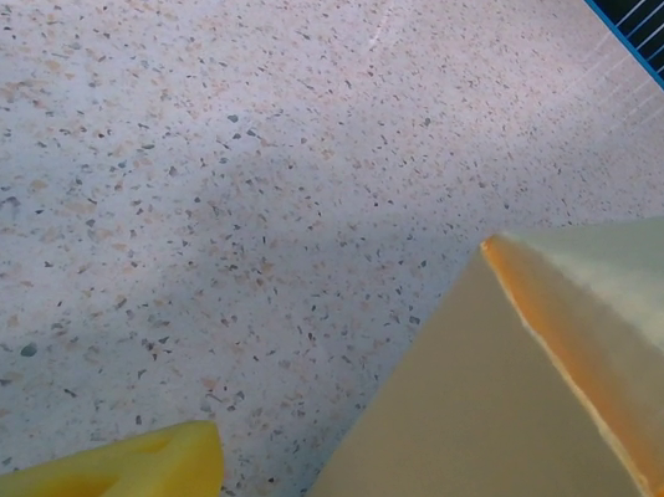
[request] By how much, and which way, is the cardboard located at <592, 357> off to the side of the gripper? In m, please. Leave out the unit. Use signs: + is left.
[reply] -0.026
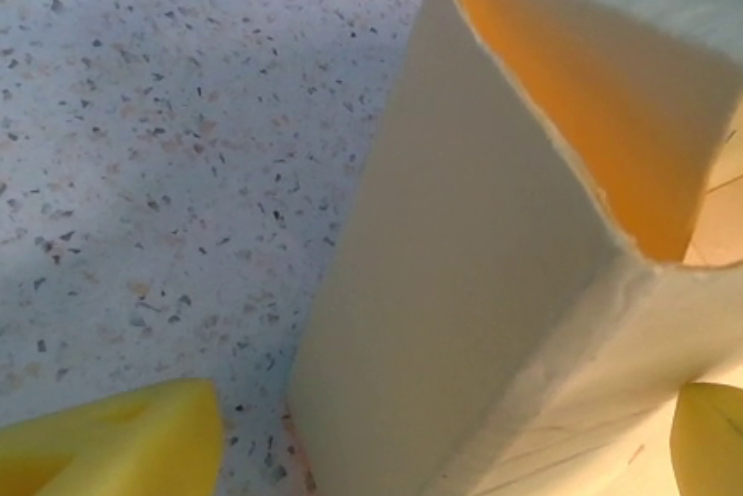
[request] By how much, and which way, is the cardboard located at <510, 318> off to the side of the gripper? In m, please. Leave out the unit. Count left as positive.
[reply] -0.007
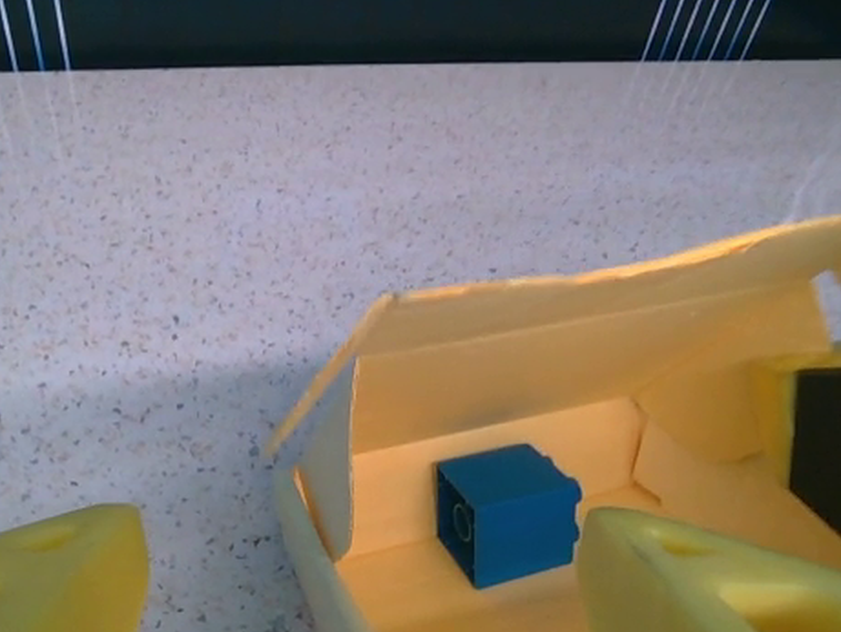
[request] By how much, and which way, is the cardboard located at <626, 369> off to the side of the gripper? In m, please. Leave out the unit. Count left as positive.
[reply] -0.088
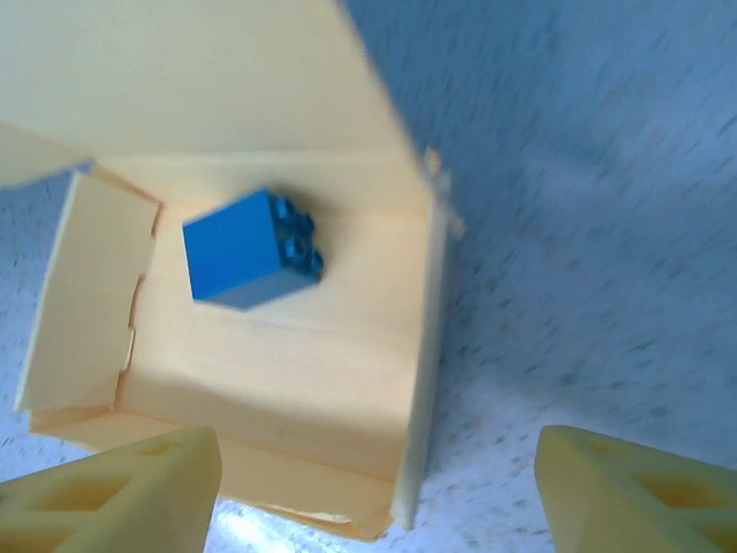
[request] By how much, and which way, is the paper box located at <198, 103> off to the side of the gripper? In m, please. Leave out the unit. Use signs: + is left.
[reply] 0.048
